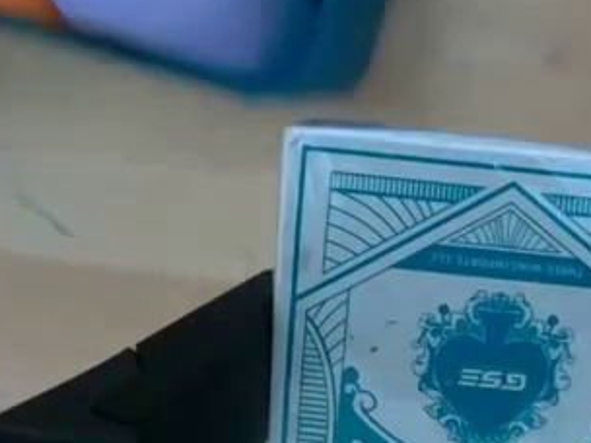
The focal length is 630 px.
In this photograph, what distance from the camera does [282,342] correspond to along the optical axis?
0.094m

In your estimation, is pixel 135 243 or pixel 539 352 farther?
pixel 135 243

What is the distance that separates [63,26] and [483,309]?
7.55 inches

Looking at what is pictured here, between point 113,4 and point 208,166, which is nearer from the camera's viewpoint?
point 113,4

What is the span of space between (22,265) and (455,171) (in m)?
0.272

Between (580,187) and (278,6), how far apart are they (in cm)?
12.5

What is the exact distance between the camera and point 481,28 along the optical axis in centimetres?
22.2

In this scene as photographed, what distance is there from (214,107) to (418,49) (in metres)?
0.089

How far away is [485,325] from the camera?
0.289ft

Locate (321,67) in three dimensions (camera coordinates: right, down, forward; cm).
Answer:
(0.9, -5.1, 20.8)

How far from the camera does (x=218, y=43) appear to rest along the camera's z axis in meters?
0.187

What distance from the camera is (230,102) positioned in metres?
0.267

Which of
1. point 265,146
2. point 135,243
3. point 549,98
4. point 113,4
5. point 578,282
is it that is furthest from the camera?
point 135,243

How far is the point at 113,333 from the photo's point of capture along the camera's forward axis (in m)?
0.297

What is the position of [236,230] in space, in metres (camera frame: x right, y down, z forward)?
(-0.023, 0.003, 0.270)

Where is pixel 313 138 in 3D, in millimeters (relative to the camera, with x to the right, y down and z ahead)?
(3, -12, 88)

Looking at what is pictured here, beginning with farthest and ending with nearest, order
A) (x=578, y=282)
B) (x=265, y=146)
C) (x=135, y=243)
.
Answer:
(x=135, y=243)
(x=265, y=146)
(x=578, y=282)

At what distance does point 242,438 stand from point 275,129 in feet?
0.608

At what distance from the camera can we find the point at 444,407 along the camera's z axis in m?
0.091

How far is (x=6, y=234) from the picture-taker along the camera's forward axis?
1.040 ft

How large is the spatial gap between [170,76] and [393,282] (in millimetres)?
211

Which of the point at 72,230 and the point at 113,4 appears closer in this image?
the point at 113,4

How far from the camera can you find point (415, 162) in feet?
0.281
